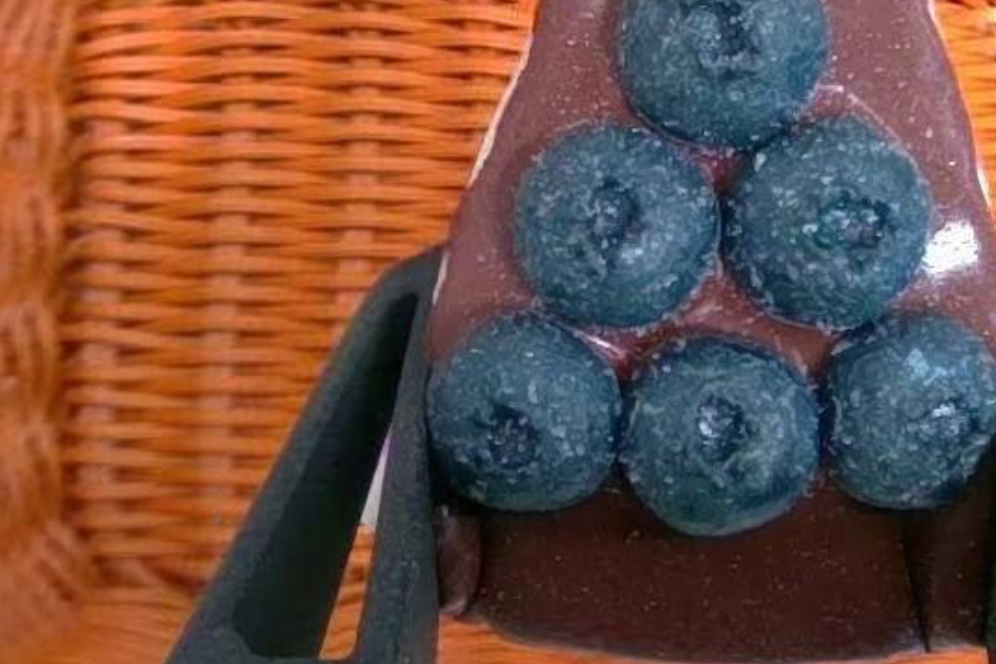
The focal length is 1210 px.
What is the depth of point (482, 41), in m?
0.246
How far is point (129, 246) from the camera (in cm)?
23.1
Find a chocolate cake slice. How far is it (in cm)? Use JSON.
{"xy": [721, 225], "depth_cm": 8.9}
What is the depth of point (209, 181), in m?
0.235
